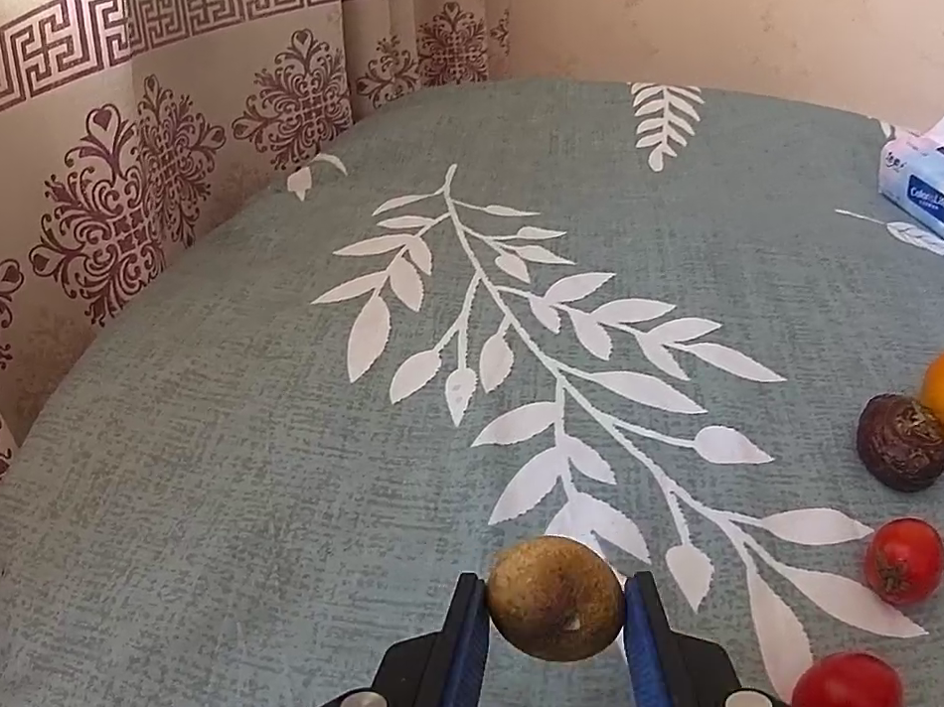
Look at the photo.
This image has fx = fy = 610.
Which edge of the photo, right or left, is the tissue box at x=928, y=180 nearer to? right
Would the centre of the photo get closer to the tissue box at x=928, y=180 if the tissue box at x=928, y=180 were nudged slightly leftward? yes
